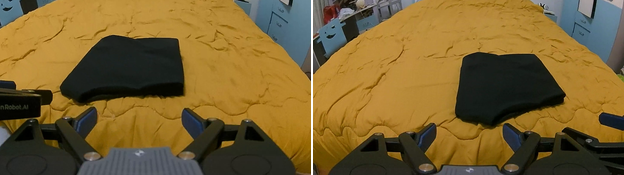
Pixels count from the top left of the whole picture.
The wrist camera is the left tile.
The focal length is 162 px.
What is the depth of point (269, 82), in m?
0.280
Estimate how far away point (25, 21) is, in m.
0.771
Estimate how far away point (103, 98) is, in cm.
27.3
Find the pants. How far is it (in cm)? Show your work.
Pixel: (129, 67)
Edge pixels: (71, 71), (182, 62)
Size in the image = √((182 - 71)² + (71 - 62)²) = 111 px
True size ≈ 24.1 cm
Distance = focal length · true size / size in the image = 162 · 24.1 / 111 = 35.2 cm
